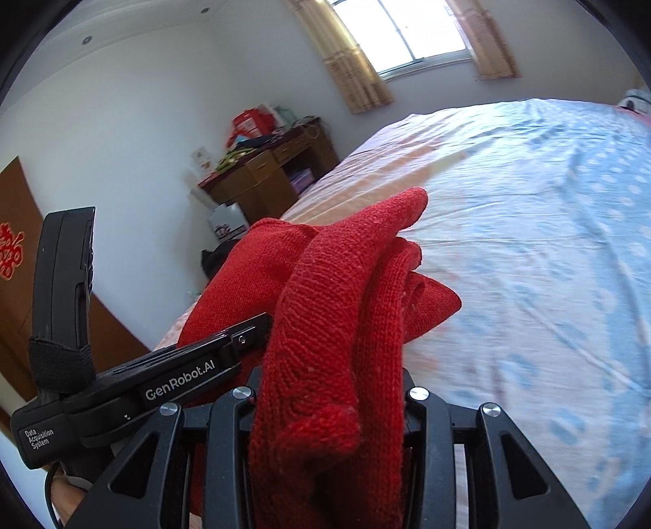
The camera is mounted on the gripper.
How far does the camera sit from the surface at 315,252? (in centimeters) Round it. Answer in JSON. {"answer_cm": 9}
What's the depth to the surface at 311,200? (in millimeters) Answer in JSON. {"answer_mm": 584}
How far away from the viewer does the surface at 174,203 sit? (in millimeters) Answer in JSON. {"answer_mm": 1573}
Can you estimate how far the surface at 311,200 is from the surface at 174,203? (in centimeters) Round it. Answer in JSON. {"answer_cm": 155}
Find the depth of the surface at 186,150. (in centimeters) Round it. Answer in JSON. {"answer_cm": 159}
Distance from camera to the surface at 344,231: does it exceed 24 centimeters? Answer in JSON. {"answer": false}
